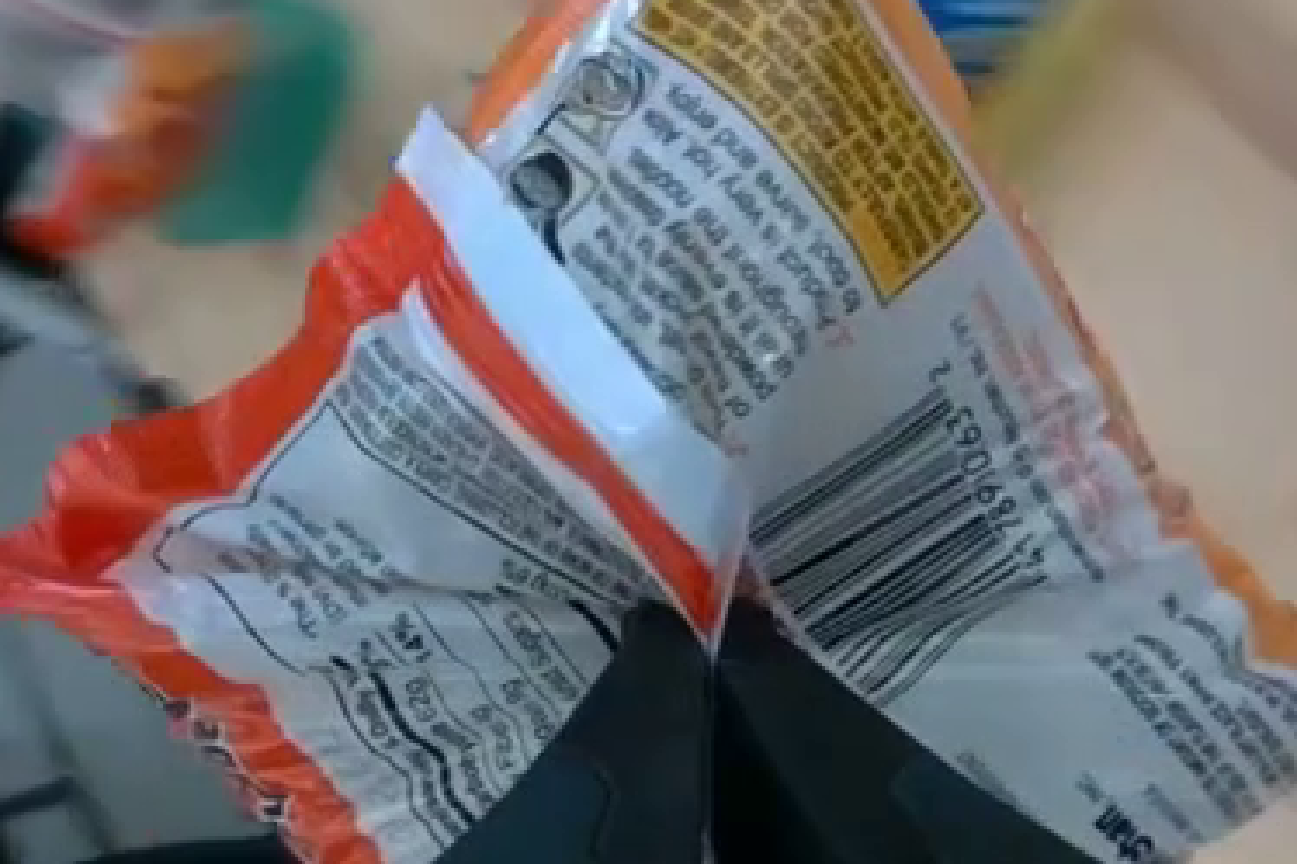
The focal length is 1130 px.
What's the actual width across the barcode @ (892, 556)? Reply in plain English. That'd be about 2.6cm.
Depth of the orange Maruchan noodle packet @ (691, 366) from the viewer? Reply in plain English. It's about 10.8cm away.
